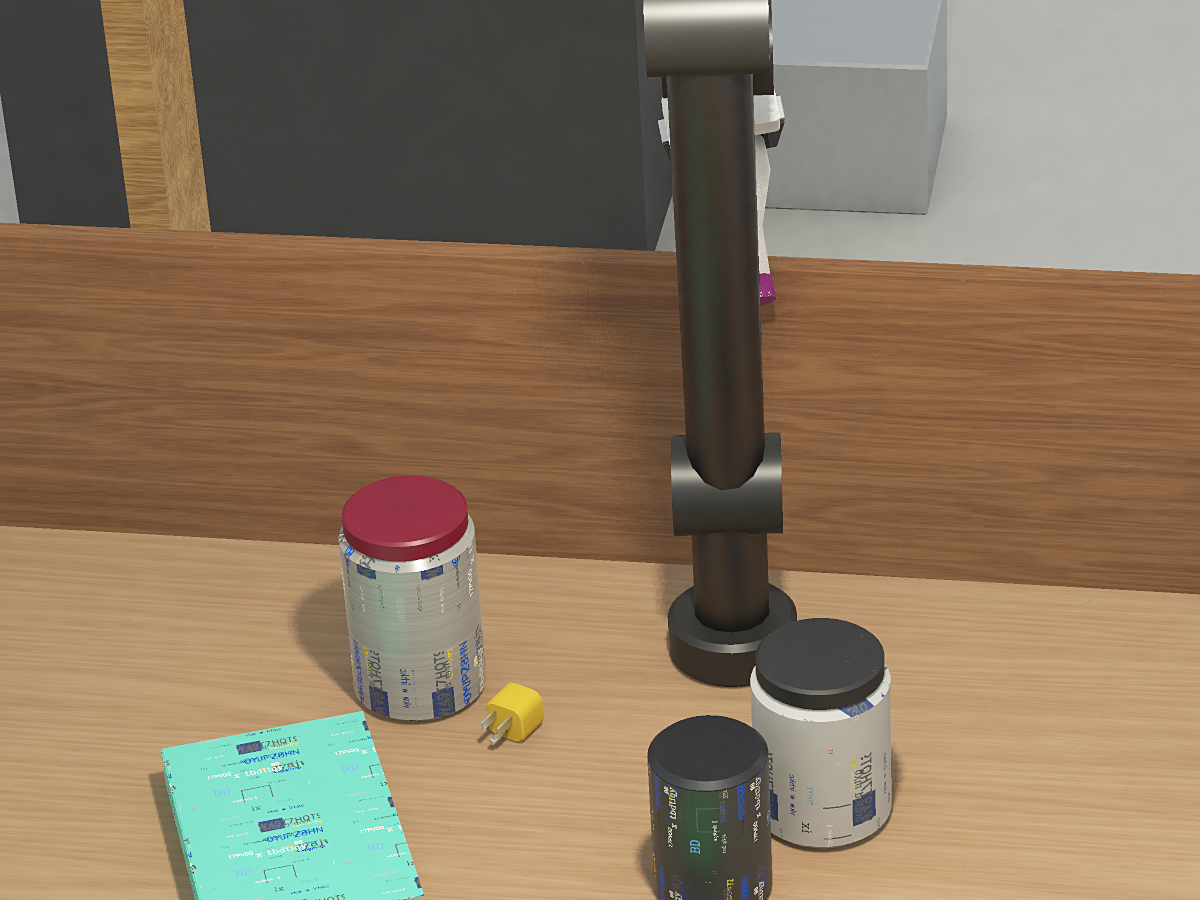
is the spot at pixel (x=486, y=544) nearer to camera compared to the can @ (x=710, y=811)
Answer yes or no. no
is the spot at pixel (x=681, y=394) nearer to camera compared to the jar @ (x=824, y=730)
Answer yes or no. no
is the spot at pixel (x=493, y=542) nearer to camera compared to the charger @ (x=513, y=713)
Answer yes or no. no
